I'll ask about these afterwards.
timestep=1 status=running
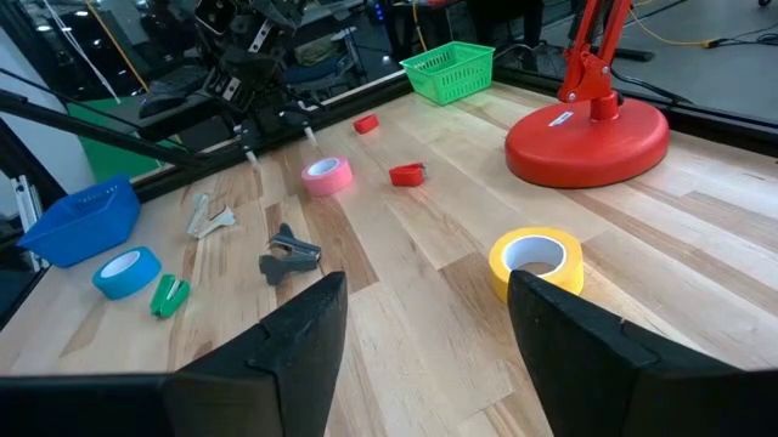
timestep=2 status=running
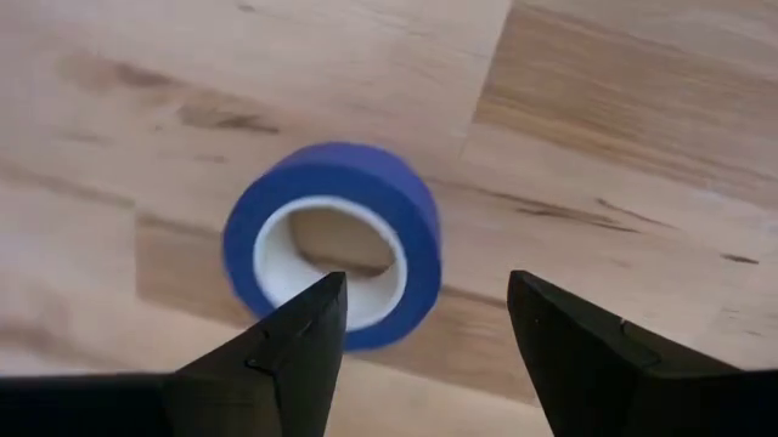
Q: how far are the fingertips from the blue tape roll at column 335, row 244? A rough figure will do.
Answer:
5 cm.
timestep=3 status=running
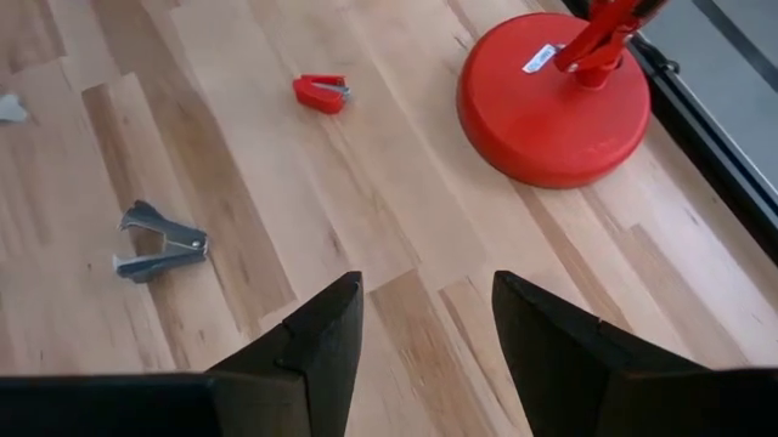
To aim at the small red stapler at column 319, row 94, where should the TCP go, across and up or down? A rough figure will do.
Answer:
Left 7 cm, then up 4 cm.
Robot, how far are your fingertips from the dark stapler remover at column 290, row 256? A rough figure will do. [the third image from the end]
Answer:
28 cm.
